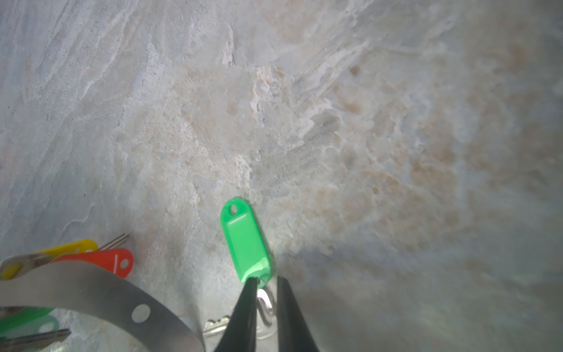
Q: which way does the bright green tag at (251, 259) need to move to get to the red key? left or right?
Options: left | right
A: left
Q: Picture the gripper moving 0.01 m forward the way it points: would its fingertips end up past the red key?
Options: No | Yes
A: No
